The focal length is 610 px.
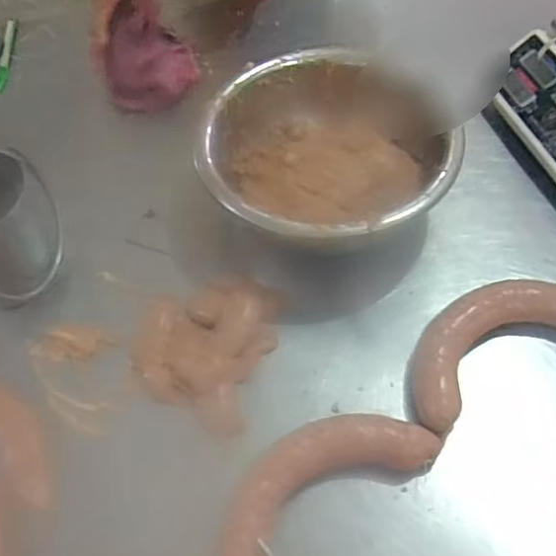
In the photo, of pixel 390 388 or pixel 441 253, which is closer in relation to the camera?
pixel 390 388

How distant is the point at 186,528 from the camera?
21.69 inches

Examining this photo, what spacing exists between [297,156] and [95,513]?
17.21 inches

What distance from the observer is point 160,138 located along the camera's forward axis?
88.5cm

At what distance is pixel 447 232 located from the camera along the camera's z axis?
2.311 ft

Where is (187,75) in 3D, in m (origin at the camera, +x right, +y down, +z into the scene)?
(-0.131, -0.291, 0.870)

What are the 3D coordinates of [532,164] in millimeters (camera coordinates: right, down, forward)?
(306, -136, 729)

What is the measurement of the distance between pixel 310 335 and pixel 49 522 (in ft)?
0.993

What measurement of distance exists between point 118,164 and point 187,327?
358mm

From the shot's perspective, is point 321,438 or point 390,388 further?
point 390,388

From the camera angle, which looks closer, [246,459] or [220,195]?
[246,459]

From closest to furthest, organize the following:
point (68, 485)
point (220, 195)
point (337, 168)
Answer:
1. point (68, 485)
2. point (220, 195)
3. point (337, 168)

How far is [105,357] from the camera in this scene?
0.637 m

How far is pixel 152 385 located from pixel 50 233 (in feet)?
0.730

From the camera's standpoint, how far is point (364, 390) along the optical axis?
0.605 m

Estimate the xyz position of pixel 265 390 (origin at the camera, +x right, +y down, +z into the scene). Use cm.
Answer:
(-1.3, 11.2, 60.5)

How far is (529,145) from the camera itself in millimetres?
736

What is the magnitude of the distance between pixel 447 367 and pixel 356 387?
0.092 meters

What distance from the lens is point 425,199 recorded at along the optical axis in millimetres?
601

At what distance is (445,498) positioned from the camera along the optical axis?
1.757 ft

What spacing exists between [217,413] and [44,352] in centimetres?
19.8

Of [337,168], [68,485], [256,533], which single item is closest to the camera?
[256,533]

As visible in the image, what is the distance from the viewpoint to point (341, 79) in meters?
0.751
